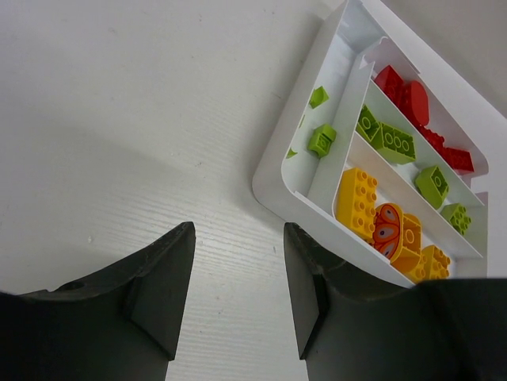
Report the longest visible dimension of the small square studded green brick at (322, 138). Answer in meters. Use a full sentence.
Based on the photo, the length of the small square studded green brick at (322, 138) is estimated at 0.031 m.
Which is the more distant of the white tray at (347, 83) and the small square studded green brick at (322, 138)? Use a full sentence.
Comparing the small square studded green brick at (322, 138) and the white tray at (347, 83), the more distant object is the white tray.
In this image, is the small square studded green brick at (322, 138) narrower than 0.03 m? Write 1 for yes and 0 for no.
1
